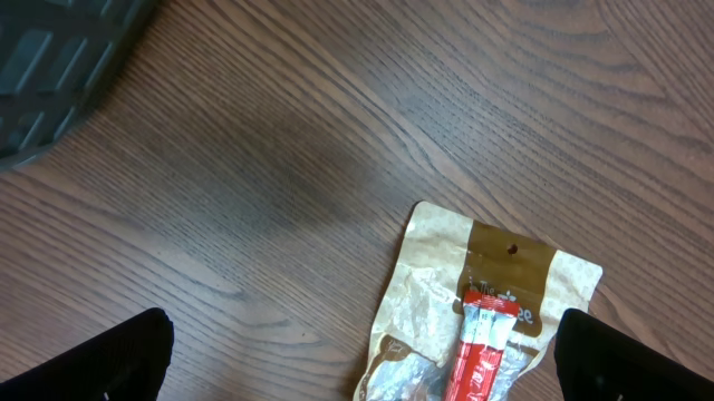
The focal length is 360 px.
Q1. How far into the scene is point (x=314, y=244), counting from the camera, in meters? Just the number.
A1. 0.248

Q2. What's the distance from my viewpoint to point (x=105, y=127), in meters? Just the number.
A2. 0.218

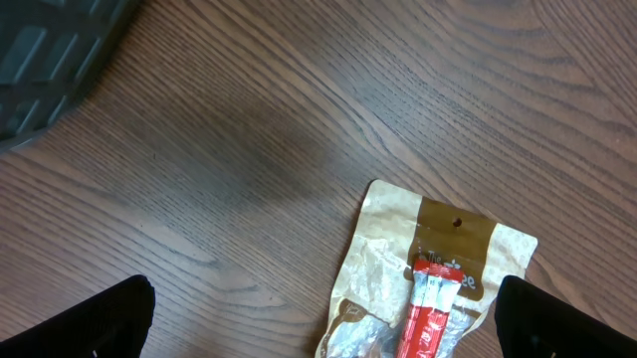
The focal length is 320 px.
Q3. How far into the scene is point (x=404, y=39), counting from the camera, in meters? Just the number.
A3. 0.220

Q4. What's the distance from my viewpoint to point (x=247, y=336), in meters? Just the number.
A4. 0.275

